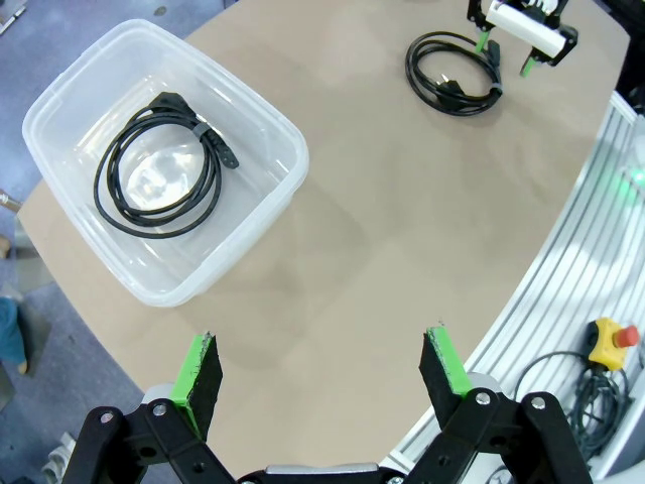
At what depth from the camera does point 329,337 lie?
0.395m

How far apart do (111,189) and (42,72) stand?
2.060 metres

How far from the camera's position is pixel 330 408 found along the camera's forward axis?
1.241ft

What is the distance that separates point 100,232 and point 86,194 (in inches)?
5.85

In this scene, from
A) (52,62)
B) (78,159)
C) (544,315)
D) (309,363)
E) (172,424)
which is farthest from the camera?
(52,62)

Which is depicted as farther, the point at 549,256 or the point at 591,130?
the point at 549,256

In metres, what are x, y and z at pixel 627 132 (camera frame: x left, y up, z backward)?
(-0.766, 0.290, -0.649)

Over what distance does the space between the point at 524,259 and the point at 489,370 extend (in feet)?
0.714

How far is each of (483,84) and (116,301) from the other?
0.590 m

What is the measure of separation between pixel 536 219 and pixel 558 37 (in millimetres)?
247

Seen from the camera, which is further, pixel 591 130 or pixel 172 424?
pixel 591 130

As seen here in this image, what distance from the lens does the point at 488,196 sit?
0.437 metres

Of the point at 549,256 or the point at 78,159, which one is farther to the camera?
the point at 549,256

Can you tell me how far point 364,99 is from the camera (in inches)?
18.14

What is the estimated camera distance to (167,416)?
0.284 ft

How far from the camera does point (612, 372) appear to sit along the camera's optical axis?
50.9 cm

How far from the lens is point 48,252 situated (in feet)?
1.321

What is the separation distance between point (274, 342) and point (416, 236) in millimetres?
204

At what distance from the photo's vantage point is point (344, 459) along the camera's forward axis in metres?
0.366

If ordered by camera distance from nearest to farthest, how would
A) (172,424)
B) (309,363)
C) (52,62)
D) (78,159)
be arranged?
(172,424) < (309,363) < (78,159) < (52,62)

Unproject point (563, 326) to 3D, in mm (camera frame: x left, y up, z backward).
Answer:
(-438, -141, -550)

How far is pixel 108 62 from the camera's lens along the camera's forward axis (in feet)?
1.217

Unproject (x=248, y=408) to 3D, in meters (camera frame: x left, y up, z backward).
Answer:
(0.082, -0.178, -0.375)
